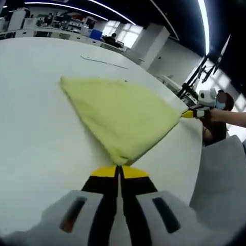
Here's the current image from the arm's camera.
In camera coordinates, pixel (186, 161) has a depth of 0.220 meters.
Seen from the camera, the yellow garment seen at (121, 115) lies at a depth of 0.211 meters.
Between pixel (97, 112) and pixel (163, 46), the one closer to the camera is pixel (97, 112).
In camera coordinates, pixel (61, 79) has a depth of 0.202 meters.
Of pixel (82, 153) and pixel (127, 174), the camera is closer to pixel (127, 174).
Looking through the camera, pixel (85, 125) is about 0.158 meters away.
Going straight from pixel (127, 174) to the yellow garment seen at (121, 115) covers 0.131 meters.
